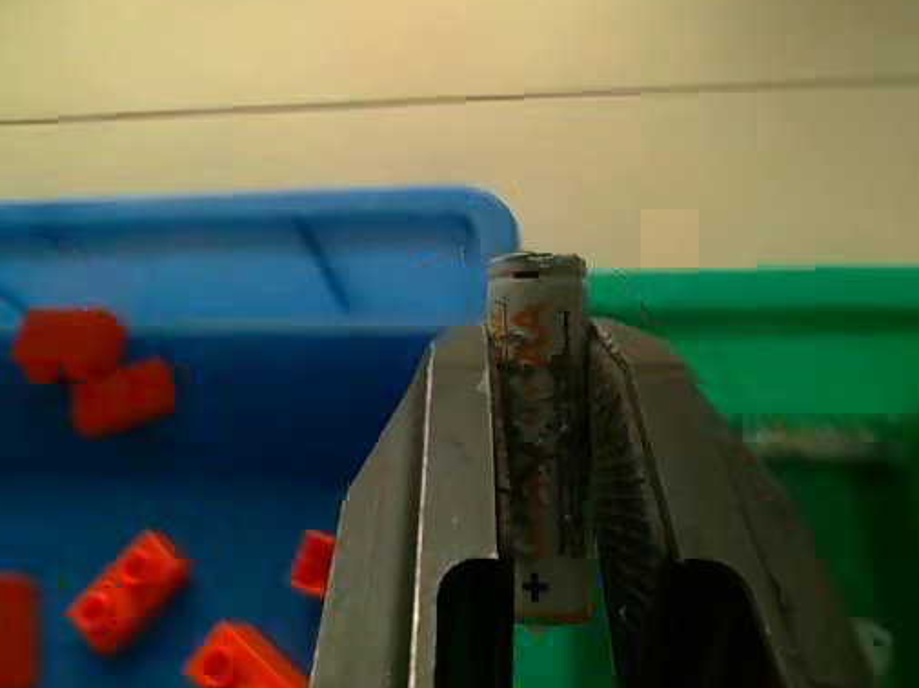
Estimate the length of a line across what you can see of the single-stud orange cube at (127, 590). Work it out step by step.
Real span ≈ 1.9 cm
Opposite edges: (107, 570), (153, 616)
Span in pixels = √((153 - 107)² + (616 - 570)²) = 65 px
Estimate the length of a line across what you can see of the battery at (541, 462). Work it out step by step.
Real span ≈ 4.6 cm
Opposite edges: (535, 253), (546, 622)
Span in pixels = √((546 - 535)² + (622 - 253)²) = 369 px
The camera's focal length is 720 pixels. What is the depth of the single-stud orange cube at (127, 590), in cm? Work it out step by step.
Distance from the camera = focal length · real span / span in pixels = 720 · 1.9 / 65 = 21.0 cm
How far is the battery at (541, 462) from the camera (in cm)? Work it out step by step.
Distance from the camera = focal length · real span / span in pixels = 720 · 4.6 / 369 = 9.0 cm
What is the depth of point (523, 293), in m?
0.09
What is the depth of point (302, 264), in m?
0.21
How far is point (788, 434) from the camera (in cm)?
19.7
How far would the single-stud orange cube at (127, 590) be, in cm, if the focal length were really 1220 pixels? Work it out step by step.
Distance from the camera = focal length · real span / span in pixels = 1220 · 1.9 / 65 = 35.7 cm
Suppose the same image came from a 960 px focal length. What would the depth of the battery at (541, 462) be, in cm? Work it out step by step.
Distance from the camera = focal length · real span / span in pixels = 960 · 4.6 / 369 = 12.0 cm
